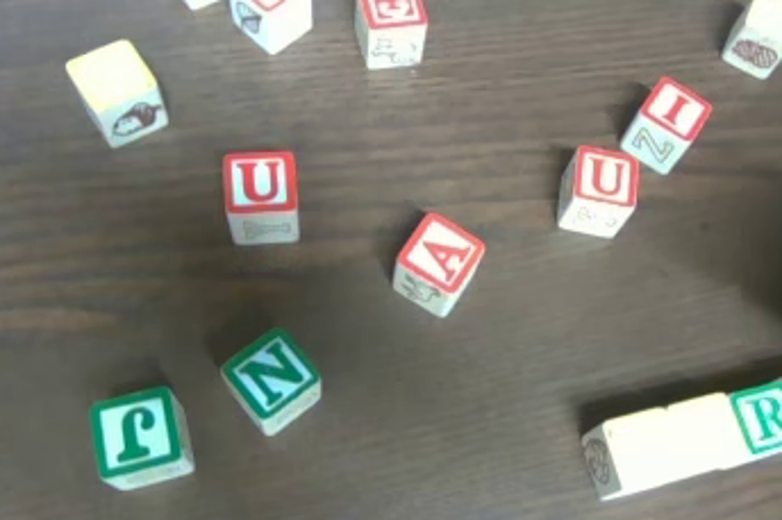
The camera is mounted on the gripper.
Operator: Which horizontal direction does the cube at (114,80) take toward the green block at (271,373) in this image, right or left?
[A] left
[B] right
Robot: [B]
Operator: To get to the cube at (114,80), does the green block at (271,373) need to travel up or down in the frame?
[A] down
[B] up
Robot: [B]
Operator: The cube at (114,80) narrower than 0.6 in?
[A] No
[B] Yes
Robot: [A]
